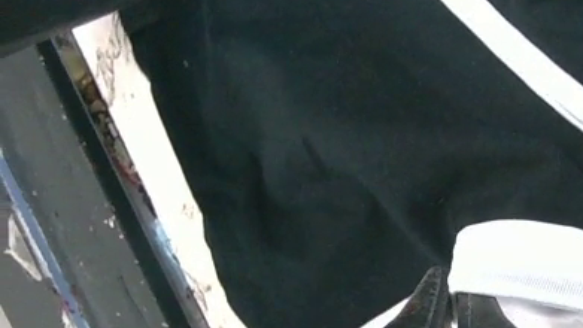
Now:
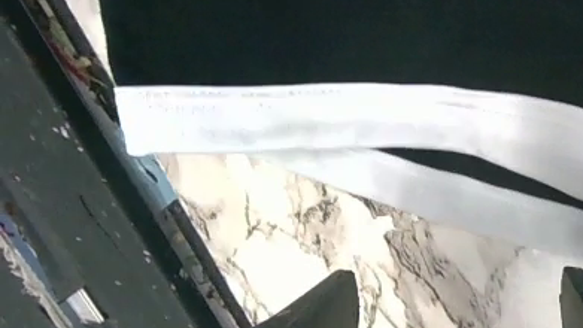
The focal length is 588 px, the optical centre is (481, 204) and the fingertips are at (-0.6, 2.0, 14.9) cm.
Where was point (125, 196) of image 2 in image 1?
[153, 276]
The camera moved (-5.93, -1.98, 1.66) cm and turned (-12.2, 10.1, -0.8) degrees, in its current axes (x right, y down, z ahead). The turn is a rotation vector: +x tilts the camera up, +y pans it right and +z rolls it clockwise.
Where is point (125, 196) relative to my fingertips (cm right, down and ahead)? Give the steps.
Same point in image 1: (153, 276)
Lens distortion: small
With the camera's turn undone = (153, 276) rotated by (12.2, -10.1, 0.8) degrees = (1, 145)
Disparity in x = 1 − 125 = -124 px
Pixels from centre = 1 − 481 = -480 px
Depth = (focal length × move right − pixels from centre × move ahead) ÷ disparity = (588 × (-5.93) − (-480) × 1.66) ÷ (-124) = (-3486.84 − (-796.8)) ÷ (-124) = -2690.04 ÷ (-124) = 21.7 cm
Right of the camera ≈ -13.3 cm
Down from the camera ≈ -0.3 cm
Offset = (right, down, depth) − fingertips = (-13.3, -0.3, 21.7) − (-0.6, 2.0, 14.9) = (-12.7, -2.3, 6.8) cm
Would closing now pinch that exact spot? no
